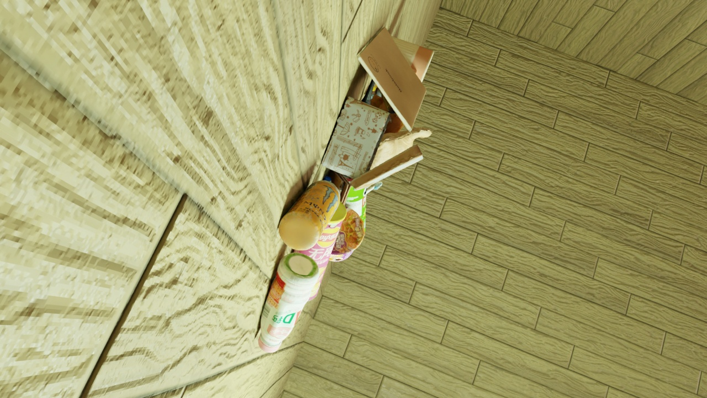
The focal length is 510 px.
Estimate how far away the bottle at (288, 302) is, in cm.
85.6
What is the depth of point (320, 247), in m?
0.889
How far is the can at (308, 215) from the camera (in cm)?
74.9
